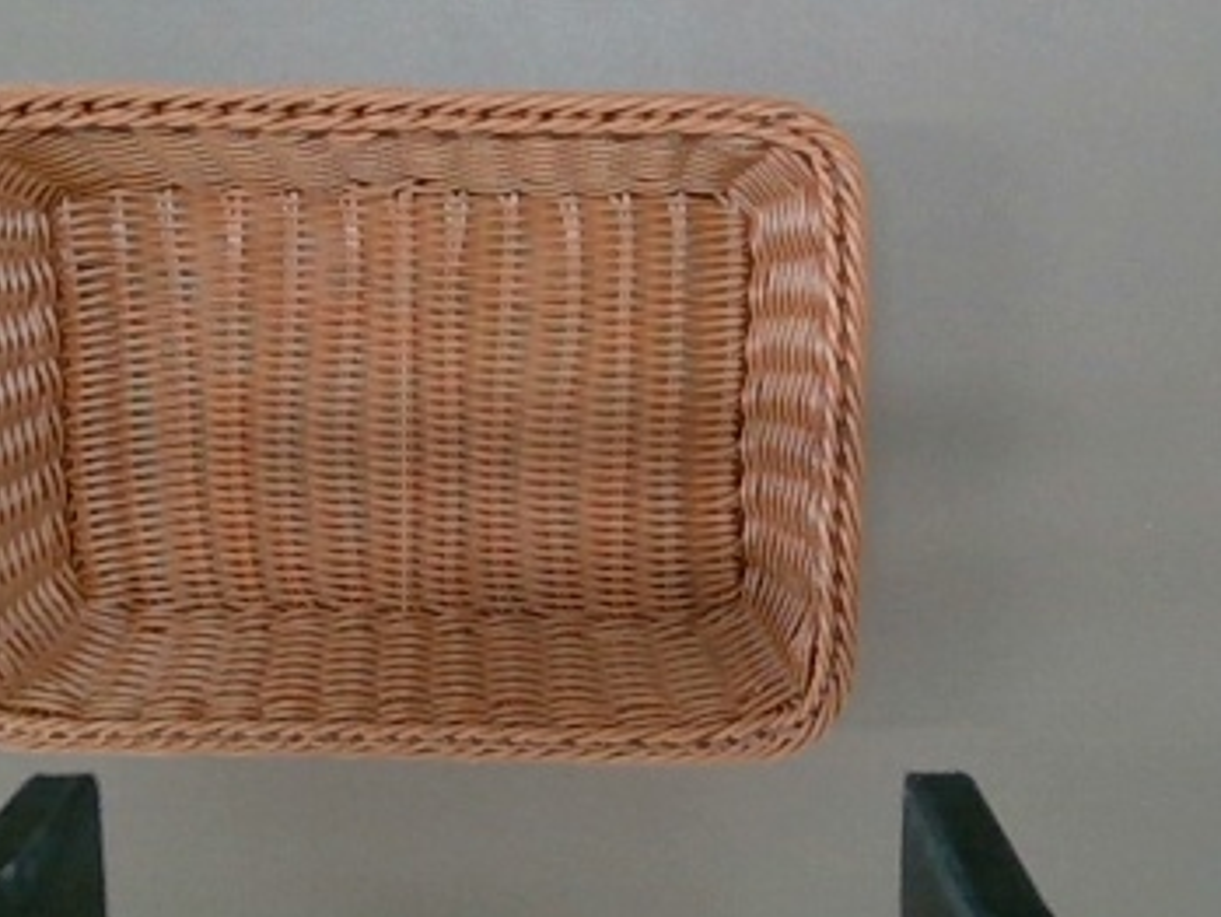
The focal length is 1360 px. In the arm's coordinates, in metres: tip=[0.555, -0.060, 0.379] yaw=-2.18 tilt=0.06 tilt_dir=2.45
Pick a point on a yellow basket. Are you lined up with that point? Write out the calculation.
Yellow basket: pixel (351, 418)
Spot straight below the gripper: (570, 313)
Gap right in the picture ≈ -0.088 m
Gap up in the picture ≈ -0.040 m
Picture right, in the arm's axes = (cos(yaw), sin(yaw)) = (cos(-2.18), sin(-2.18)) = (-0.572, -0.820)
Picture up, in the arm's axes = (-sin(yaw), cos(yaw)) = (0.820, -0.572)
Move = gap right × picture right + gap up × picture up = -0.088 × (-0.572, -0.820) + (-0.040) × (0.820, -0.572) = (0.018, 0.095) m
New position = tip + move = (0.555, -0.060) + (0.018, 0.095) = (0.573, 0.035) m
Length of the move = √(0.018² + 0.095²) = 0.097 m
Lined up (within 0.02 m)? 0.097 ≥ 0.02, so no
